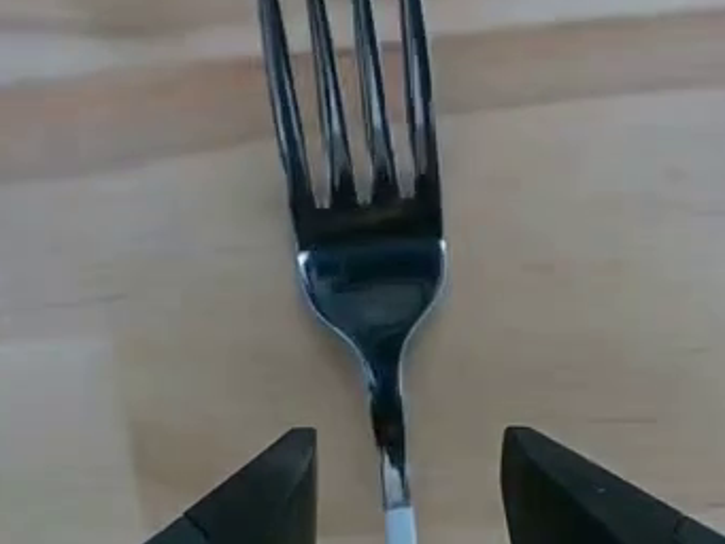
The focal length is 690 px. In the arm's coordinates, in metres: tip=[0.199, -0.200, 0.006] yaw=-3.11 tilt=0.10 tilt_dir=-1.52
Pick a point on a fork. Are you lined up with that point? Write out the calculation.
Fork: at (368, 273)
Spot straight below the gripper: (410, 416)
Gap right in the image ≈ -0.008 m
Gap up in the image ≈ 0.027 m
Image right, in the arm's axes = (cos(yaw), sin(yaw)) = (cos(-3.11), sin(-3.11)) = (-1.000, -0.032)
Image up, in the arm's axes = (-sin(yaw), cos(yaw)) = (0.032, -1.000)
Move = gap right × image right + gap up × image up = -0.008 × (-1.000, -0.032) + 0.027 × (0.032, -1.000) = (0.009, -0.027) m
Goal = tip + move = (0.199, -0.200) + (0.009, -0.027) = (0.208, -0.227) m
Length of the move = √(0.009² + (-0.027)²) = 0.028 m
Lined up (within 0.02 m)? 0.028 ≥ 0.02, so no
